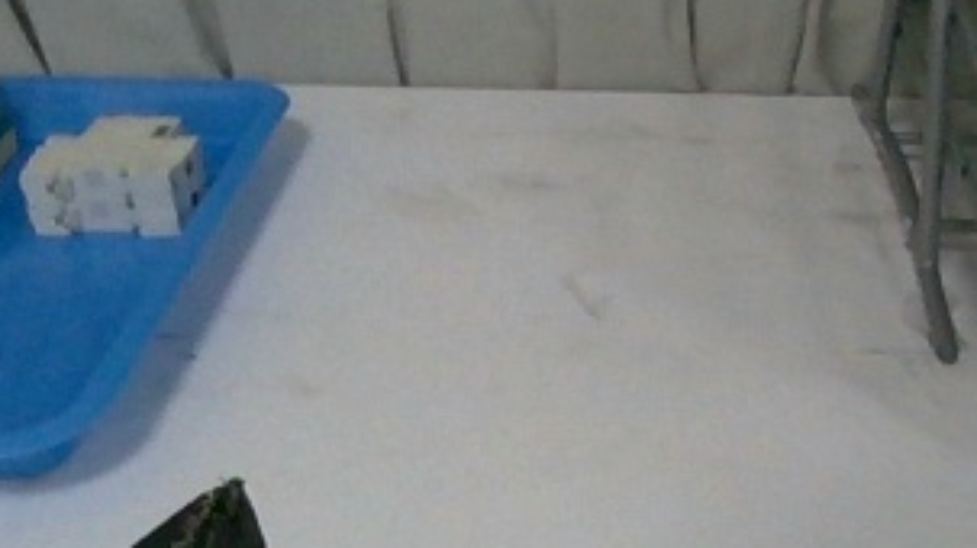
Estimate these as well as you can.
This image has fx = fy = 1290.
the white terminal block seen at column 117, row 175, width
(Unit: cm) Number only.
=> 8.5
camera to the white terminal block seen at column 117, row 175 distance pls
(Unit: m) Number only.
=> 0.616
